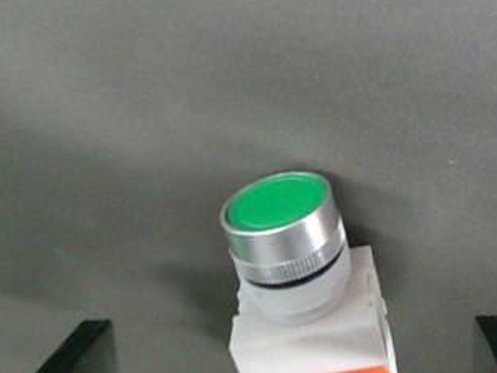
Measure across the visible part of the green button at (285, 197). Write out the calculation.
Physical size: about 2.4 cm
Edges: (227, 217), (325, 184)
Size in pixels = sqrt((325 - 227)^2 + (217 - 184)^2) = 103 px
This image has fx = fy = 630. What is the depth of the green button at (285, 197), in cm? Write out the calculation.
Depth = focal length * physical size / size in pixels = 630 * 2.4 / 103 = 14.7 cm
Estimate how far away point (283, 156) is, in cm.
15.7
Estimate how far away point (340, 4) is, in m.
0.14
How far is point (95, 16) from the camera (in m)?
0.14
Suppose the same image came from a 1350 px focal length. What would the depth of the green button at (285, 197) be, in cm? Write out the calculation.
Depth = focal length * physical size / size in pixels = 1350 * 2.4 / 103 = 31.5 cm
